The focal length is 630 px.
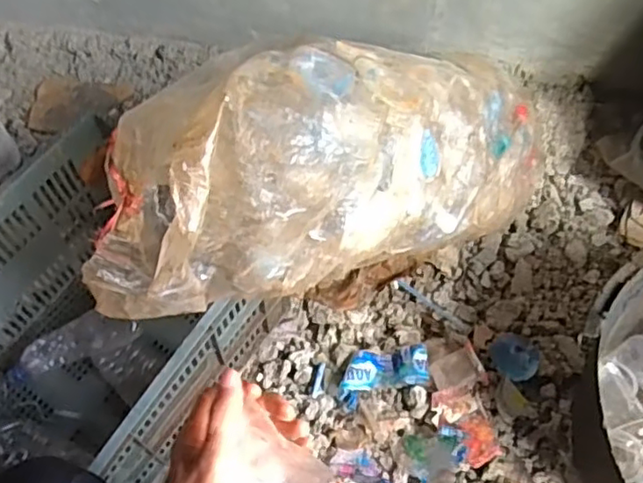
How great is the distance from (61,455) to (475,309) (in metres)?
0.68

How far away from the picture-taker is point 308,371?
101.8 centimetres

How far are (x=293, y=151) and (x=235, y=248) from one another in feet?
0.43

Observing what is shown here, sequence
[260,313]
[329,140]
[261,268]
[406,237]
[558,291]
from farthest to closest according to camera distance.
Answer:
[558,291], [260,313], [406,237], [261,268], [329,140]

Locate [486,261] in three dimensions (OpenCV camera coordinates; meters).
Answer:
(0.284, 0.036, 1.094)

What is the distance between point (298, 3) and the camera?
1196 mm

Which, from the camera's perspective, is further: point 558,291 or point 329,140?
point 558,291

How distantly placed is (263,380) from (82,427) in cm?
28.6

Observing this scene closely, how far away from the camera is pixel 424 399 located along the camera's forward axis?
96.8 cm

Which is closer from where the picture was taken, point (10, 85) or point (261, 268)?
point (261, 268)

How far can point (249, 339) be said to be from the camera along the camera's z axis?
984 mm

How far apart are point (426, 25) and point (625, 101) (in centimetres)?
41.1

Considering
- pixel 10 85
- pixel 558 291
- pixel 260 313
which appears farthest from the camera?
pixel 10 85

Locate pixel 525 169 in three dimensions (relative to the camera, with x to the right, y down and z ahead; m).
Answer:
(0.312, -0.107, 0.980)

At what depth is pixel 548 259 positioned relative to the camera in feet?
3.56

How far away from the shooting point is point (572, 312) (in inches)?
40.75

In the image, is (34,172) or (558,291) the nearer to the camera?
(34,172)

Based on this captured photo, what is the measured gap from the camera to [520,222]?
3.708 ft

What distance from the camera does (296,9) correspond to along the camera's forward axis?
3.956 ft

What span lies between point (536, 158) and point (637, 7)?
352mm

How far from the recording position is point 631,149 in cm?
112.1

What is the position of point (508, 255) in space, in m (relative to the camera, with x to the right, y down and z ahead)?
(0.320, 0.027, 1.090)

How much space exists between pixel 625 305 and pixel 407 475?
0.40 m
